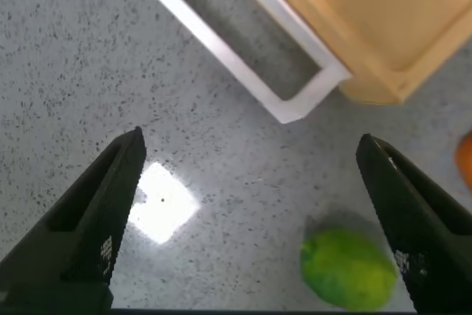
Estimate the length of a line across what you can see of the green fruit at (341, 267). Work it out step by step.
Physical size ≈ 7.6 cm
Endpoints: (300, 254), (394, 285)
Size in pixels = √((394 - 300)² + (285 - 254)²) = 99 px
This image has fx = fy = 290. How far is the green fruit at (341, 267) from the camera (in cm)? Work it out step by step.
Distance from the camera = focal length · physical size / size in pixels = 290 · 7.6 / 99 = 22.3 cm
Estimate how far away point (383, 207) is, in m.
0.10
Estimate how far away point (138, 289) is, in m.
0.29
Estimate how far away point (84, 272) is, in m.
0.07
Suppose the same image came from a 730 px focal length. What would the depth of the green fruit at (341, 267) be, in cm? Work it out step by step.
Distance from the camera = focal length · physical size / size in pixels = 730 · 7.6 / 99 = 56.0 cm
